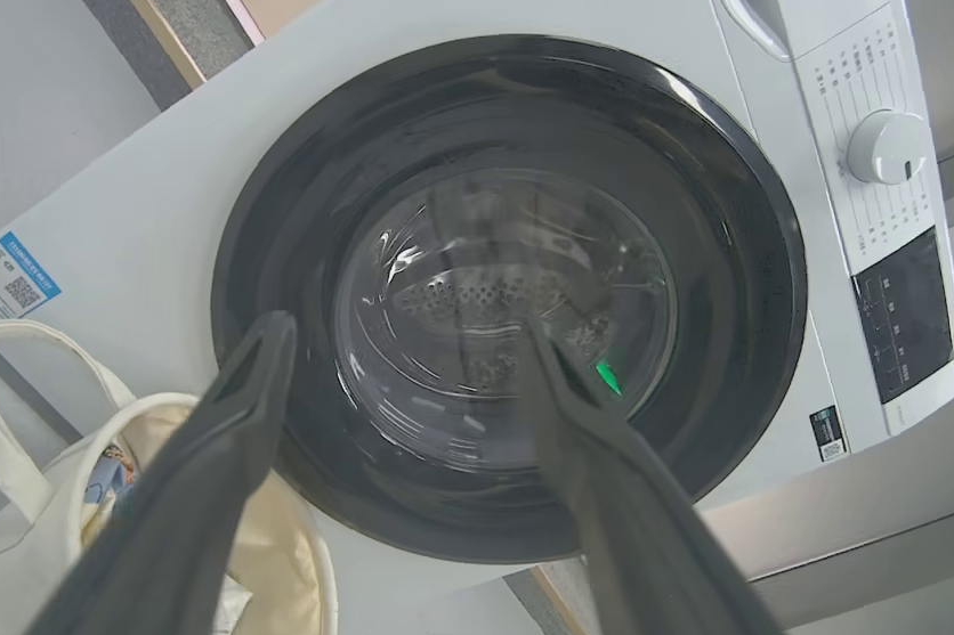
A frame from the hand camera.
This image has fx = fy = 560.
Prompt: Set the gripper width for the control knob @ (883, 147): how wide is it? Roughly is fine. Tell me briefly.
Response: My estimate is 57 mm.

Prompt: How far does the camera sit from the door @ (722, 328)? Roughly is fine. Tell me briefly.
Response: Roughly 451 mm from the viewpoint.

